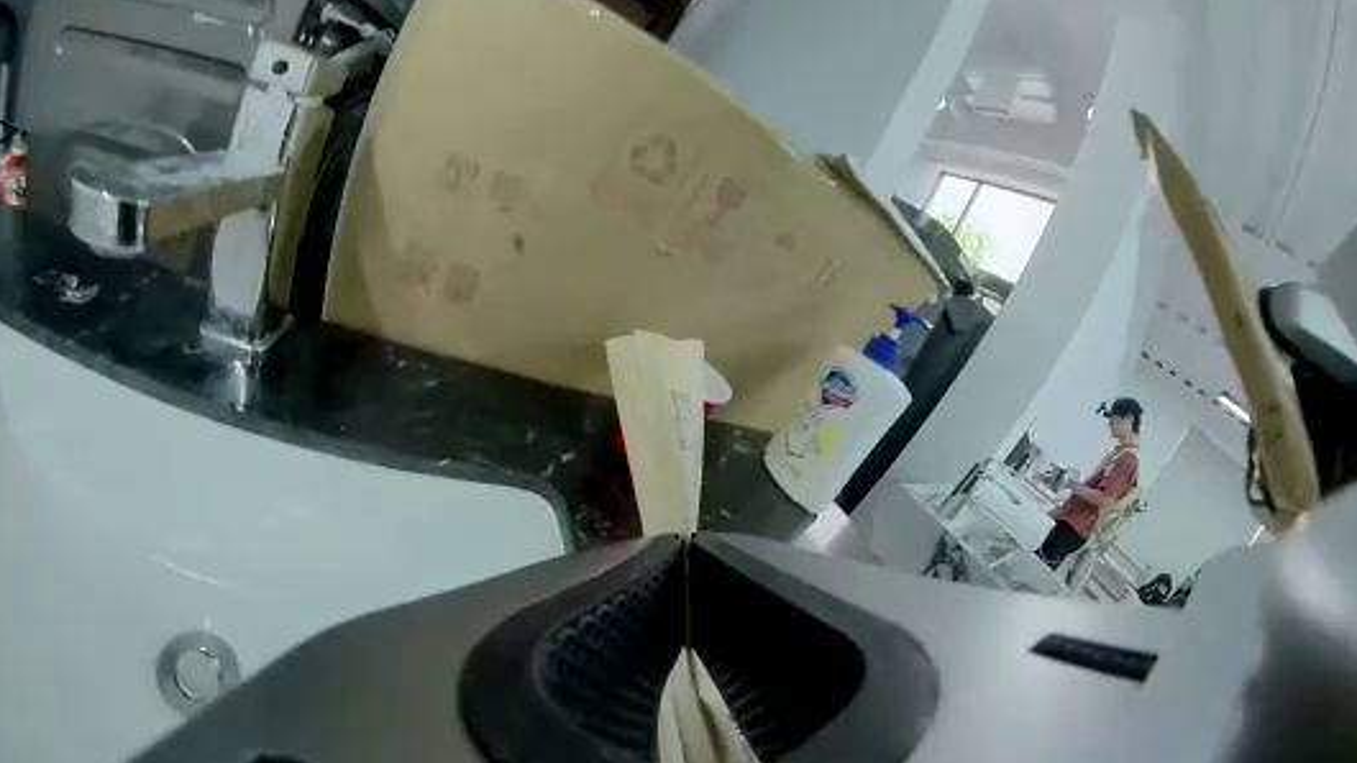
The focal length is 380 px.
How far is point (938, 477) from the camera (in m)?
1.044
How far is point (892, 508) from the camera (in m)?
0.729
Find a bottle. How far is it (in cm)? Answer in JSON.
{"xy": [841, 423], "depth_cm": 31.5}
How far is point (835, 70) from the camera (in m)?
0.671
